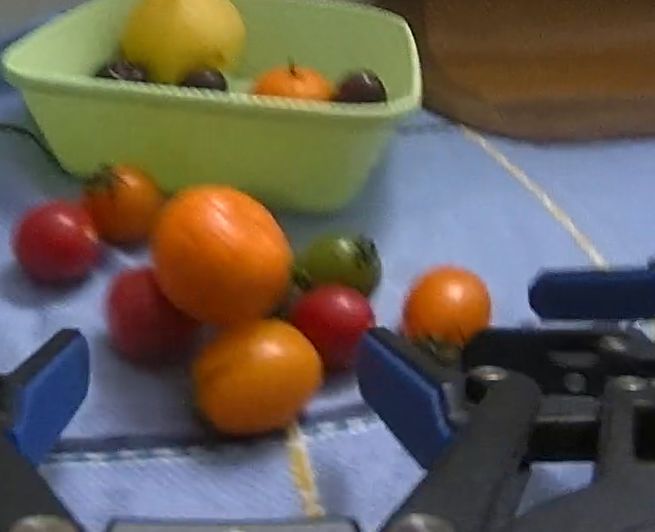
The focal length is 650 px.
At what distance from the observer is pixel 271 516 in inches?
6.04

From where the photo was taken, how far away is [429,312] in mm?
192

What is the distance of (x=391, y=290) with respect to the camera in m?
0.23

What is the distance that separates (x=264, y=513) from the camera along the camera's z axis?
15.3cm

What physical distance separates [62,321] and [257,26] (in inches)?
8.85

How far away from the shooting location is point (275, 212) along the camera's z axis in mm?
249

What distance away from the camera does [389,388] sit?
12.3 cm

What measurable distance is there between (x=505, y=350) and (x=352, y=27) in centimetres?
23.6

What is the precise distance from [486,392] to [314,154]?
0.464ft

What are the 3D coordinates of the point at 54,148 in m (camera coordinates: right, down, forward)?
(-0.108, -0.046, 0.237)

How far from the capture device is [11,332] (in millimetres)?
180

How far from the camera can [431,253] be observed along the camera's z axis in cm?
24.8

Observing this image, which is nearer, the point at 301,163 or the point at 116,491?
the point at 116,491

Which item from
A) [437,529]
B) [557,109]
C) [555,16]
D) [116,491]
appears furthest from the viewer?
[555,16]

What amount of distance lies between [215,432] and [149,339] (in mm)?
32

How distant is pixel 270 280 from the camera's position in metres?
0.16

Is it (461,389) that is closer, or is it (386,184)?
(461,389)

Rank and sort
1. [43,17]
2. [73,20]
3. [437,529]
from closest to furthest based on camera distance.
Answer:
[437,529] < [73,20] < [43,17]

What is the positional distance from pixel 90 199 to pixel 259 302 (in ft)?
0.26

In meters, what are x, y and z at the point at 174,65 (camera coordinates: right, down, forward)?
(-0.073, -0.097, 0.296)

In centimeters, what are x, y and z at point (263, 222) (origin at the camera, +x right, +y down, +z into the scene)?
(-1.7, -1.1, 16.5)

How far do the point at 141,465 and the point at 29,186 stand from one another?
133mm

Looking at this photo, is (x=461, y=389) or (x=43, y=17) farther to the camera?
(x=43, y=17)
